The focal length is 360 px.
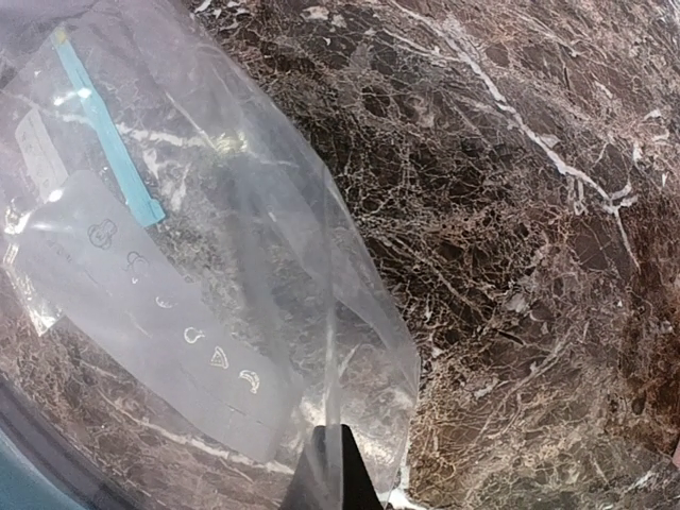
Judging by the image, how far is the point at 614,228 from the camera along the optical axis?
175mm

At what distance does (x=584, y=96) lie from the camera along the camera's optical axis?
176 mm

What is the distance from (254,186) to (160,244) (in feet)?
0.204

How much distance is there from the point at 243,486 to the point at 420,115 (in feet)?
0.768

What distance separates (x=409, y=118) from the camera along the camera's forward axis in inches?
7.14

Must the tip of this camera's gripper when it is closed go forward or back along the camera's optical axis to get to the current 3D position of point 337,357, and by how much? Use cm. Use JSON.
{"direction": "forward", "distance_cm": 8.6}

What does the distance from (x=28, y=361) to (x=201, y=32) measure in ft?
0.834

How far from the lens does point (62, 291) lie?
0.187m

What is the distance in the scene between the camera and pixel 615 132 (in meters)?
0.175

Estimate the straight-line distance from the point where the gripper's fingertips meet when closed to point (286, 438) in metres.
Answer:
0.104

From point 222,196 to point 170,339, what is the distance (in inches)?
3.33

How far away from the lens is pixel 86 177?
18.8cm

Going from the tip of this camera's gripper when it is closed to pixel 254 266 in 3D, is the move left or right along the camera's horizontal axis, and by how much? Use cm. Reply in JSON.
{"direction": "left", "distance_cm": 3.9}

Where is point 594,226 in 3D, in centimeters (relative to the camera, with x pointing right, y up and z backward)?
(15.6, 1.7, -17.6)

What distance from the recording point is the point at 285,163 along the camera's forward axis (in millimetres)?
183

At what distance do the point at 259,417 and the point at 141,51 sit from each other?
23.5 centimetres

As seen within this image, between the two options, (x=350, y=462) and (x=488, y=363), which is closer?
(x=350, y=462)

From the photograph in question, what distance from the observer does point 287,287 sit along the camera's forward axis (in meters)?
0.184

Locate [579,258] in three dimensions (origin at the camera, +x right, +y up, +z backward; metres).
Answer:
(0.143, -0.002, -0.176)

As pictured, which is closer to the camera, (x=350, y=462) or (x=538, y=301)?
(x=350, y=462)

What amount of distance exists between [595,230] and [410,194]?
117 mm

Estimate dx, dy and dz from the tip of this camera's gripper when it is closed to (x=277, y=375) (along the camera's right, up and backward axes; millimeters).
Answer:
(-28, -11, -90)

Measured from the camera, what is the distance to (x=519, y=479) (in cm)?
17.6

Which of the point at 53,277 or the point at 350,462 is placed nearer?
the point at 350,462

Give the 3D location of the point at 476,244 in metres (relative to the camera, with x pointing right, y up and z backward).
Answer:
(0.076, 0.006, -0.179)
